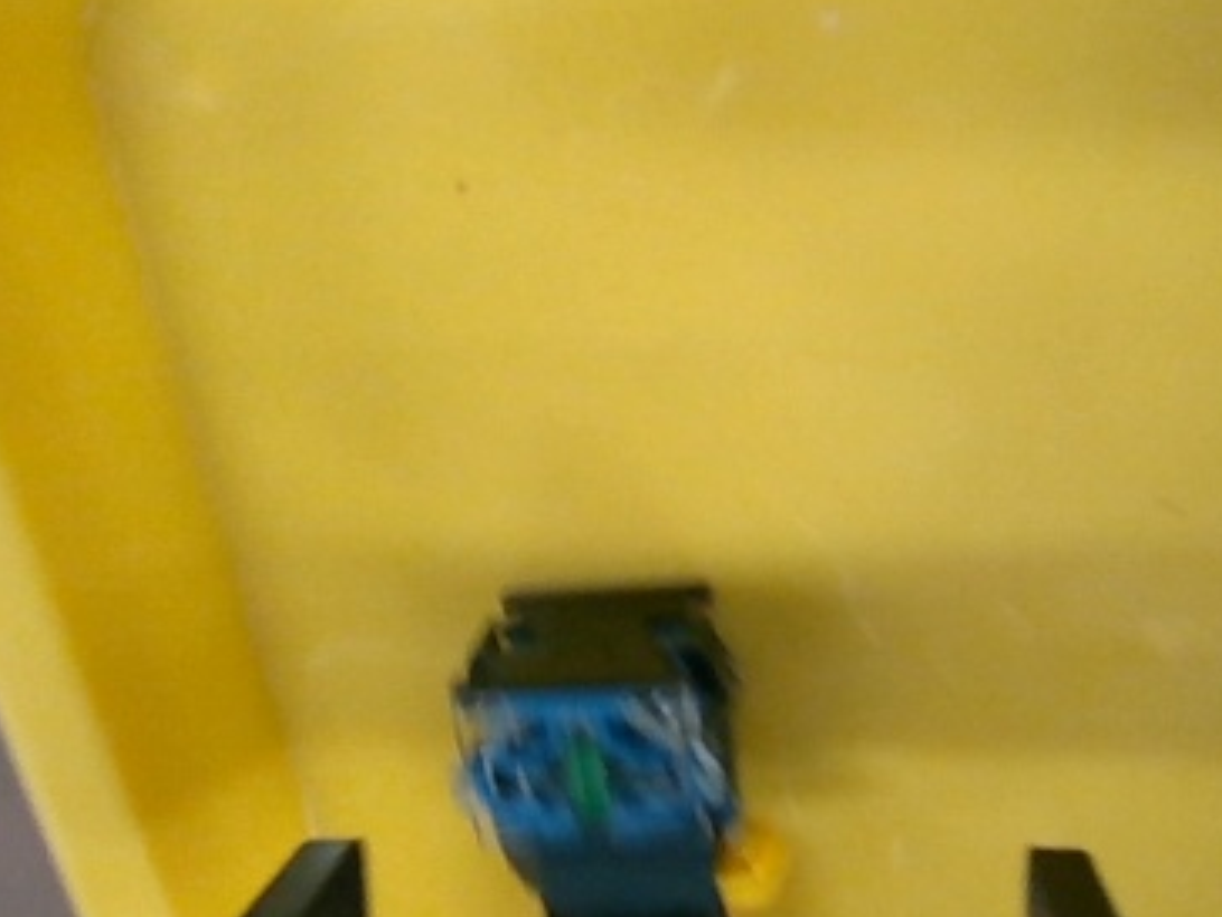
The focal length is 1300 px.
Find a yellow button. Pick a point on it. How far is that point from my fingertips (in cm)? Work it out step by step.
Where the fingertips would meet: at (708, 891), depth ≈ 16.4 cm
Yellow button: at (757, 868), depth ≈ 21.2 cm
Ahead = object depth - fingertip depth = 21.2 - 16.4 = 4.8 cm
Right of the fingertips ≈ 0.5 cm
Down from the fingertips ≈ 1.4 cm
Distance = √(ahead² + right² + down²) = √(4.8² + 0.5² + 1.4²) = 5.0 cm
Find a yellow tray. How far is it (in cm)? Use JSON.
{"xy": [15, 280], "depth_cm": 16.2}
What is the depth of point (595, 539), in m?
0.20
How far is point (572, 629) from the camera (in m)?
0.19
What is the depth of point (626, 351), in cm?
18.5
